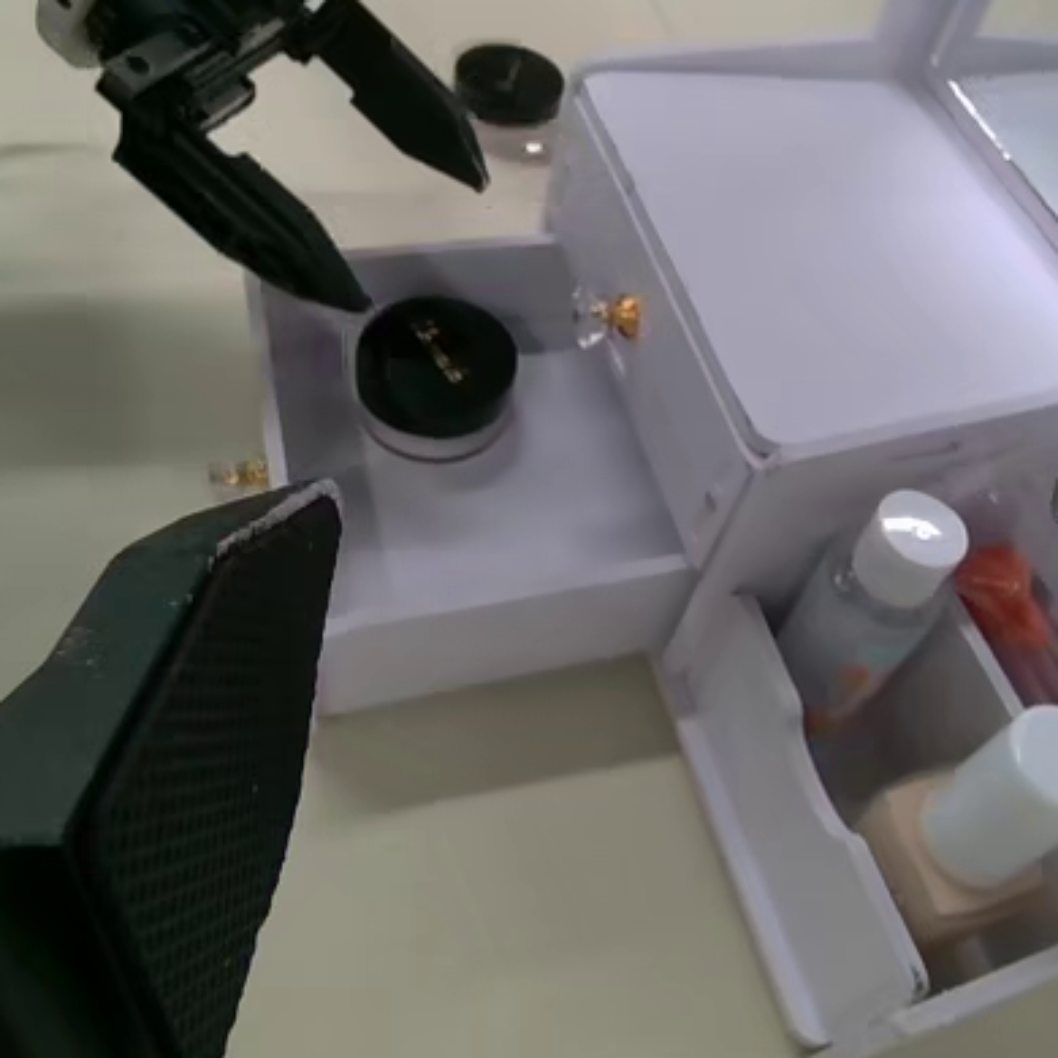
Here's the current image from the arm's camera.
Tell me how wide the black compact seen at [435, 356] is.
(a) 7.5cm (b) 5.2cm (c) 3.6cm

(b) 5.2cm

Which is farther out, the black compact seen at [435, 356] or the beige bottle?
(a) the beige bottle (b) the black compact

(b) the black compact

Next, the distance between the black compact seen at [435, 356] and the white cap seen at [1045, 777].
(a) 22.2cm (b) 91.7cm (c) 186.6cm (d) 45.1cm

(a) 22.2cm

